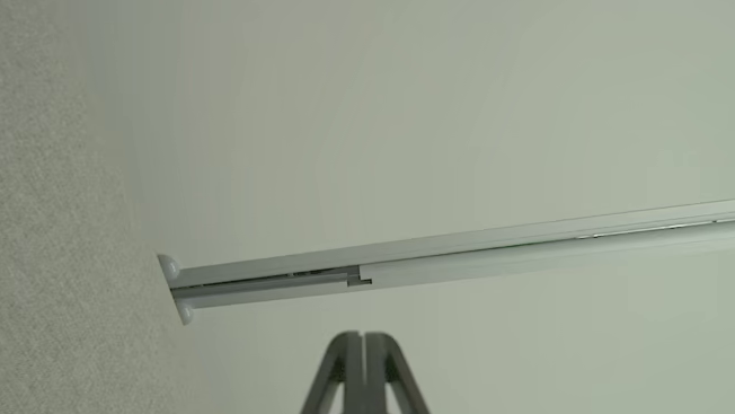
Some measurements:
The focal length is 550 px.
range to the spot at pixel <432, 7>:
67.0 centimeters.
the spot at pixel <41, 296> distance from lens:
24.6 centimeters.
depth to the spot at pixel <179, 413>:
37.2 centimeters.
